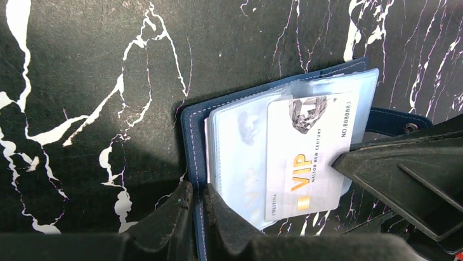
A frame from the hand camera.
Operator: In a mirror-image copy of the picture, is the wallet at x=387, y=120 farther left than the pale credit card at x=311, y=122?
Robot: Yes
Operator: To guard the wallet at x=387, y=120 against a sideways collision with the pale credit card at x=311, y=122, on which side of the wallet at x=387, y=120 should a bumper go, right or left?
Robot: Left
